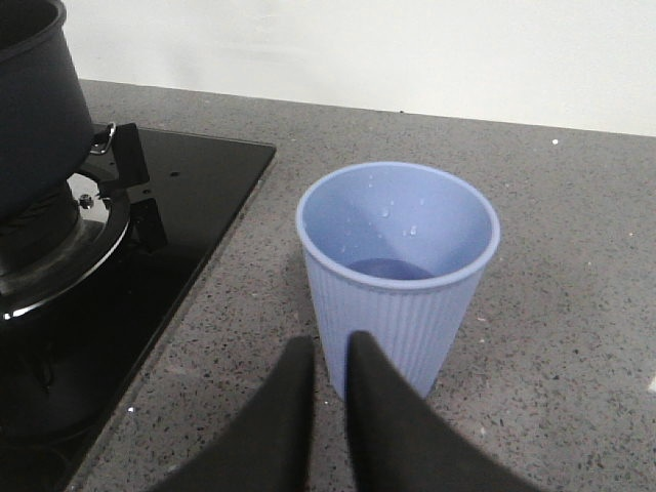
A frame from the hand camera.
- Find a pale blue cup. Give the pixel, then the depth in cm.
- (400, 267), 26.1 cm
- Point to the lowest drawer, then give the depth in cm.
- The camera can't see the lowest drawer from here.
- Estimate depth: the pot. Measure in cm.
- 26.7 cm
